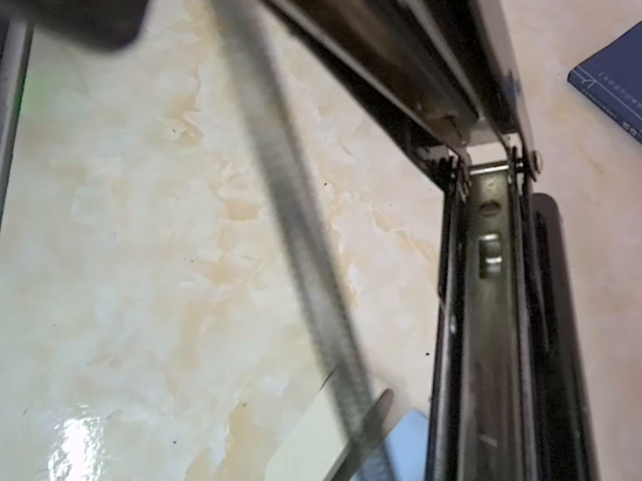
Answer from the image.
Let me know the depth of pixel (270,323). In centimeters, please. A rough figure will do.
32 centimetres
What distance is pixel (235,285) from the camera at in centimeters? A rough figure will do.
33 centimetres
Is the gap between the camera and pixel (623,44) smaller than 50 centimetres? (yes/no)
yes
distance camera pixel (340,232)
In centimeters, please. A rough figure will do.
34 centimetres
